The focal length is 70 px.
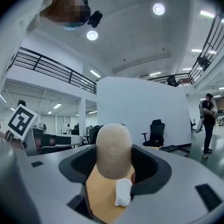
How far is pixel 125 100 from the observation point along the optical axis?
2572mm

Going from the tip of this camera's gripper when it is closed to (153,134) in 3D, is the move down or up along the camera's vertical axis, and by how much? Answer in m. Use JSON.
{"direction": "down", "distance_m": 0.669}

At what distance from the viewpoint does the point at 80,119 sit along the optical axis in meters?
2.569

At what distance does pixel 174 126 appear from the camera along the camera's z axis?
165.8 cm

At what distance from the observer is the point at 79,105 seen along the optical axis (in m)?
2.714

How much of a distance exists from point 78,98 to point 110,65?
4.147m

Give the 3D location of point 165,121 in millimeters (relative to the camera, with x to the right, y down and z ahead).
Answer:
(1810, 320, 1817)

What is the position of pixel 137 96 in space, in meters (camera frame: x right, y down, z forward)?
(0.965, -0.575, 2.361)

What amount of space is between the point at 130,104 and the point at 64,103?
353.3 cm

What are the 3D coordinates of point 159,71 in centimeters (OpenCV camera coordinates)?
(450.0, -388.6, 480.8)

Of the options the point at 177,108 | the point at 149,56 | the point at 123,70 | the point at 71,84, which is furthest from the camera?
the point at 123,70

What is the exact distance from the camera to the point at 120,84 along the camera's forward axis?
2.775 meters

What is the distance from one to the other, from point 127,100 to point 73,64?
3184mm

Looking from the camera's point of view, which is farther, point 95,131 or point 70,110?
point 70,110

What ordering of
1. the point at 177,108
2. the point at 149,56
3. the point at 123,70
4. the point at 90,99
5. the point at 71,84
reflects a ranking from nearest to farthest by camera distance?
the point at 177,108
the point at 71,84
the point at 90,99
the point at 149,56
the point at 123,70

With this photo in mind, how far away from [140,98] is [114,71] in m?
4.468

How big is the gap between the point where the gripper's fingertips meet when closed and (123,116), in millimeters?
2487

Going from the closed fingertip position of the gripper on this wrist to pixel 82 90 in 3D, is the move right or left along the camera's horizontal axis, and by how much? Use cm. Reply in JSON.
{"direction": "left", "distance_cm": 131.6}

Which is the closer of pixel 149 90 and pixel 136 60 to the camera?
pixel 149 90

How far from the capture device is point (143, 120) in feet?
7.148

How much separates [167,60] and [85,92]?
6575 mm

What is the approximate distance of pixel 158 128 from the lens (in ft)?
5.770

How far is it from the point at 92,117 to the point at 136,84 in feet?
15.062

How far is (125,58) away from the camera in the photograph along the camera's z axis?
418.7 cm

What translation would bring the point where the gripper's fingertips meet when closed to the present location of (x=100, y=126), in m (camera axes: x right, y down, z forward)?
(-0.416, 0.491, 2.309)

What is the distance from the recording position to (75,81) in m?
2.713

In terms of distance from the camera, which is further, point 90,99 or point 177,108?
point 90,99
